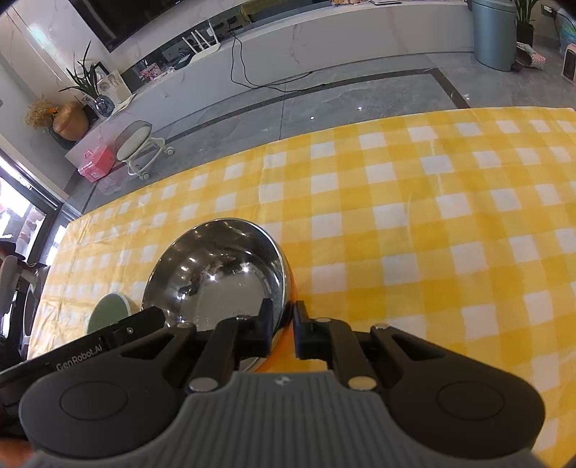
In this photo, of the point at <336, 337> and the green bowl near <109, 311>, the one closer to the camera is the point at <336, 337>.
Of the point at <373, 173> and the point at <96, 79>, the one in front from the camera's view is the point at <373, 173>.
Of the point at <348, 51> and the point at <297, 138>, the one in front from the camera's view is the point at <297, 138>.
